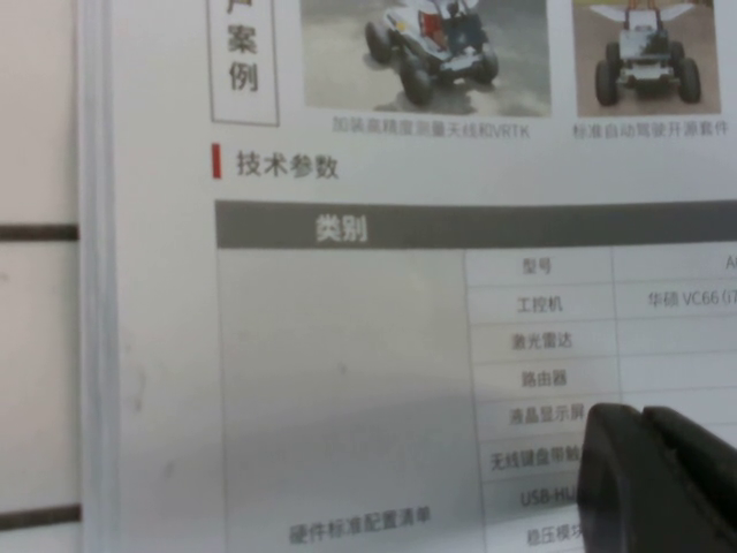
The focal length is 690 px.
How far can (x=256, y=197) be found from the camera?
12.6 centimetres

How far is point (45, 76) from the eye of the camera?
11.9cm

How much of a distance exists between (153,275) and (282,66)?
0.045 metres

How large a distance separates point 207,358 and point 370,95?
58 millimetres

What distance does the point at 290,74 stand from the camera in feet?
0.421

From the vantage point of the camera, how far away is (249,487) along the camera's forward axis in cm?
12.1

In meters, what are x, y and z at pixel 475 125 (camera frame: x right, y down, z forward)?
(0.022, -0.032, 0.140)

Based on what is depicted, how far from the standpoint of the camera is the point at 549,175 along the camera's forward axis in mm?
143

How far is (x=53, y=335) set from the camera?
0.115 meters

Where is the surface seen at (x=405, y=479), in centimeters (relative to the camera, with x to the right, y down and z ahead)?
(0.8, 3.6, 12.8)

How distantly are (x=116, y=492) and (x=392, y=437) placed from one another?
4.8 cm

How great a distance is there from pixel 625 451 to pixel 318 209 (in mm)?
67

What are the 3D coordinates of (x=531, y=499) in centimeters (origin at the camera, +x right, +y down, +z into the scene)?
(3.2, 4.1, 13.4)

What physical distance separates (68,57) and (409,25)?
0.064 metres

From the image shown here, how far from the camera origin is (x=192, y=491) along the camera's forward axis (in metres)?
0.118

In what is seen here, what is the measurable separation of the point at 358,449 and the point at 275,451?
0.015 m

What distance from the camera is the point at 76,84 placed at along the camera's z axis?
0.120 metres

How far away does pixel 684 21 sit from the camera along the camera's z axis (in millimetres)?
156
